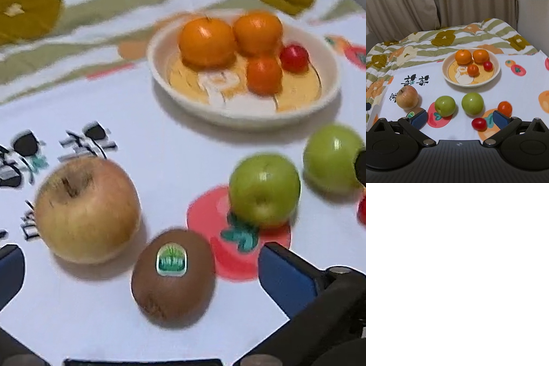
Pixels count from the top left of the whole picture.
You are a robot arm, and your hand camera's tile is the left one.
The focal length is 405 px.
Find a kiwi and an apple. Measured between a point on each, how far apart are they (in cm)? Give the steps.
Kiwi: at (172, 277), depth ≈ 22.7 cm
Apple: at (87, 218), depth ≈ 23.8 cm
Gap in the image plane ≈ 6.1 cm
Depth gap = 23.8 - 22.7 = 1.1 cm
Straight-line distance = √(gap in the image plane² + depth gap²) = √(6.1² + 1.1²) = 6.2 cm
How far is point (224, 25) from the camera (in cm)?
40.0
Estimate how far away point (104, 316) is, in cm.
24.9
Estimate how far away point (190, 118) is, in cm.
37.6
